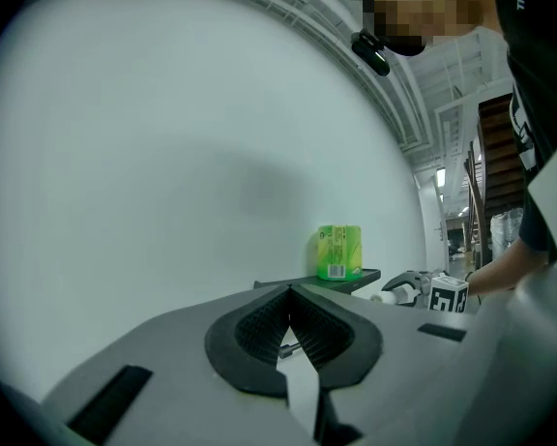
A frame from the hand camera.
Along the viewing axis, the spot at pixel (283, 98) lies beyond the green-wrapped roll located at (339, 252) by 70 mm.
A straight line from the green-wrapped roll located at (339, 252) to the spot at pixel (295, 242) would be 87 mm long.
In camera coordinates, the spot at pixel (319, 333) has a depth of 71 mm.
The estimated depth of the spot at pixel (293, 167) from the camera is 307 mm.
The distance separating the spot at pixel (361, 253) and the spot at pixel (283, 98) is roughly 440 mm.
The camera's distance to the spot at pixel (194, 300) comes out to 181 mm.
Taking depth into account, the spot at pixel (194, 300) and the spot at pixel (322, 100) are 710 mm apart.
